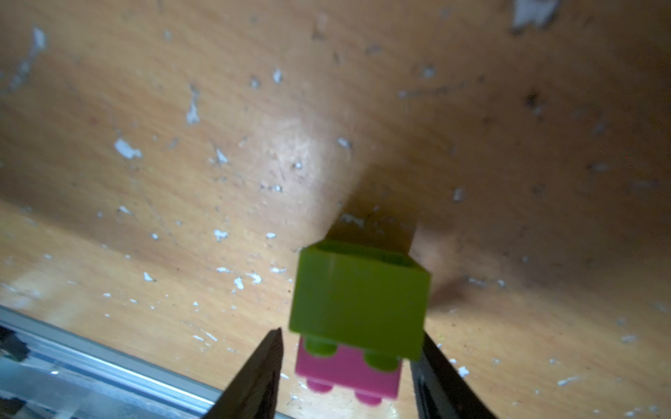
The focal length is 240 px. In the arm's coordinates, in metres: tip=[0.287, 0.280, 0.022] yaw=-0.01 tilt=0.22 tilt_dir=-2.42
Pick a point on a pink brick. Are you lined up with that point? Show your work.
Pink brick: pixel (348, 374)
Spot straight below the gripper: (340, 341)
Offset right in the picture ≈ 0.006 m
Offset up in the picture ≈ 0.016 m, after correcting for the viewing angle (in raw pixels, the point is below the landing spot)
Picture right, in the arm's axes = (cos(yaw), sin(yaw)) = (cos(-0.01), sin(-0.01)) = (1.000, -0.010)
Picture up, in the arm's axes = (-sin(yaw), cos(yaw)) = (0.010, 1.000)
Move = offset right * picture right + offset up * picture up = 0.006 * (1.000, -0.010) + 0.016 * (0.010, 1.000) = (0.006, 0.016) m
Target = tip + move = (0.287, 0.280) + (0.006, 0.016) = (0.293, 0.296) m
Length of the move = sqrt(0.006^2 + 0.016^2) = 0.017 m
Lined up (within 0.02 m)? 0.017 < 0.02, so yes
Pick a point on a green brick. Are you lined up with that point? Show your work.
Green brick: pixel (357, 301)
Spot straight below the gripper: (340, 341)
Offset right in the picture ≈ 0.007 m
Offset up in the picture ≈ 0.040 m
Picture right, in the arm's axes = (cos(yaw), sin(yaw)) = (cos(-0.01), sin(-0.01)) = (1.000, -0.010)
Picture up, in the arm's axes = (-sin(yaw), cos(yaw)) = (0.010, 1.000)
Move = offset right * picture right + offset up * picture up = 0.007 * (1.000, -0.010) + 0.040 * (0.010, 1.000) = (0.007, 0.040) m
Target = tip + move = (0.287, 0.280) + (0.007, 0.040) = (0.294, 0.320) m
Length of the move = sqrt(0.007^2 + 0.040^2) = 0.041 m
Lined up (within 0.02 m)? 0.041 >= 0.02, so no
